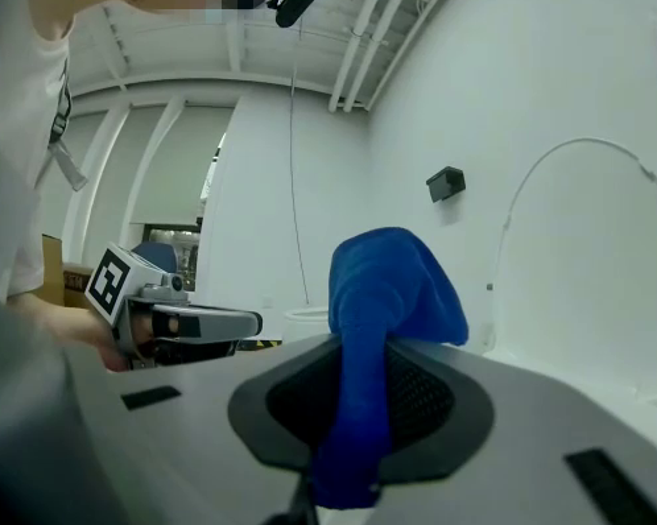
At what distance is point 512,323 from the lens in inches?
11.03

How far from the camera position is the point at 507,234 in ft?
1.05

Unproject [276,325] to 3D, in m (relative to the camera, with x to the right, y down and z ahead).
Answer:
(-0.443, 0.528, 1.678)

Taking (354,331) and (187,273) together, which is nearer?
(354,331)

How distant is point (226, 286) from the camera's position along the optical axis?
1.65 meters

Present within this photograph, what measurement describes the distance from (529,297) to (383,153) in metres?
1.75

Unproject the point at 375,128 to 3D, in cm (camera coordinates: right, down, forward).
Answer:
(46.1, -142.8, 179.2)

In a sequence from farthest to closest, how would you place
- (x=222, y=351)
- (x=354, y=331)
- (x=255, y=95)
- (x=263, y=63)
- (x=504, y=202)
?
(x=255, y=95)
(x=263, y=63)
(x=504, y=202)
(x=222, y=351)
(x=354, y=331)

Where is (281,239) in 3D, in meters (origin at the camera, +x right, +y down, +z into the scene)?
(-0.415, -0.198, 1.756)

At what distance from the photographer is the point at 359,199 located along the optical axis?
1.88 meters

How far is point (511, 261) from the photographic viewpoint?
0.30 m

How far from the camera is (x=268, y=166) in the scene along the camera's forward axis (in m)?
1.79

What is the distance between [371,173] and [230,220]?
56.81 inches

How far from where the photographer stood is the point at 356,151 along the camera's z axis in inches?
76.37

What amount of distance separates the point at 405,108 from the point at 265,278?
1.81 metres

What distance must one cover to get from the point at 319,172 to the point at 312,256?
845mm

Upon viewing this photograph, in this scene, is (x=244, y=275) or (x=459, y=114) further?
(x=244, y=275)

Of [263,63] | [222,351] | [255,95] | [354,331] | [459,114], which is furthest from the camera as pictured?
[255,95]

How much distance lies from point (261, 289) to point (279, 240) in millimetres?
440

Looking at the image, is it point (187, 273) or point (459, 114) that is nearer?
point (459, 114)

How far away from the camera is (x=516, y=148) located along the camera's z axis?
45.6 centimetres

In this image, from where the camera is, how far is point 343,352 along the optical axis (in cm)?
10.0

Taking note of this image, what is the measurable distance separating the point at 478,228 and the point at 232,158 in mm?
2099
